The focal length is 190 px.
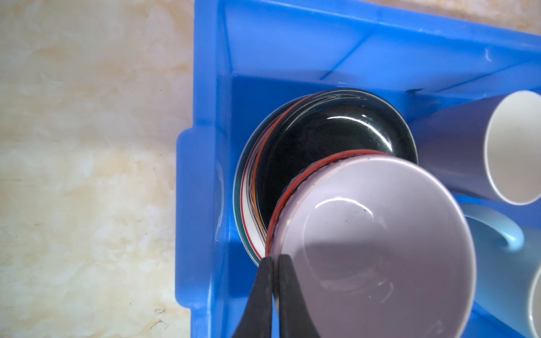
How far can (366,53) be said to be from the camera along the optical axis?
0.503 feet

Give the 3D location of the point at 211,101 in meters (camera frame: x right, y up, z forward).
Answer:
(-0.032, 0.030, 0.100)

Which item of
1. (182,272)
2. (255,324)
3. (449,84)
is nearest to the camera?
(255,324)

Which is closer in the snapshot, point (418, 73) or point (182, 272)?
point (182, 272)

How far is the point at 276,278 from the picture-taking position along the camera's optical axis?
85 mm

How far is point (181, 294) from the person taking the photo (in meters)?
0.098

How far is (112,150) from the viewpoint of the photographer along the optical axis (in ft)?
0.578

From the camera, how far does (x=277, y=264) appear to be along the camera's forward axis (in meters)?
0.088

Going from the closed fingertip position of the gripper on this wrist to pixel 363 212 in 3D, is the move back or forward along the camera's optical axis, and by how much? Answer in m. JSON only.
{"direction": "forward", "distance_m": 0.038}

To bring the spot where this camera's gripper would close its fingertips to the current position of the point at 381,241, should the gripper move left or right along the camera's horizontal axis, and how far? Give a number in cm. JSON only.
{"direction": "right", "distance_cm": 7.6}

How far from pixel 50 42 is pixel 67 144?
0.083 metres

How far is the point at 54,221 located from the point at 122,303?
0.094 metres

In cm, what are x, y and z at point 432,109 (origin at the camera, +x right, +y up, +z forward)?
(20.3, 6.2, 24.0)

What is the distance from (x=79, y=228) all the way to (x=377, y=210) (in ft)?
0.831

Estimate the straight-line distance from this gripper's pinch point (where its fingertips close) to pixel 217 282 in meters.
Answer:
0.043

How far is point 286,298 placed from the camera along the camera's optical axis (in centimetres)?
6.6

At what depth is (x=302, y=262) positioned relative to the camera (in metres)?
0.130

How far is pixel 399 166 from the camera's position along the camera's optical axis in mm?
100

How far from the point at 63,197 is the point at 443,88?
40.7 centimetres

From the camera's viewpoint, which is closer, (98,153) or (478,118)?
(478,118)

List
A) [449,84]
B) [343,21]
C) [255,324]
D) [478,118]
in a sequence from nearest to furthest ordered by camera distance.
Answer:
[255,324] < [343,21] < [478,118] < [449,84]

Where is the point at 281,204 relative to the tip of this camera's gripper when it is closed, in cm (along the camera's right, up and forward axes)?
(0.6, 2.9, 1.1)

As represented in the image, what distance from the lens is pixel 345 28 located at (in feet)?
0.410

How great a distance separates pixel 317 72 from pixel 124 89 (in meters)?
0.184

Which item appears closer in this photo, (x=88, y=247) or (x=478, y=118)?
(x=478, y=118)

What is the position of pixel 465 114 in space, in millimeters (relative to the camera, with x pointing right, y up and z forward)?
(168, 39, 165)
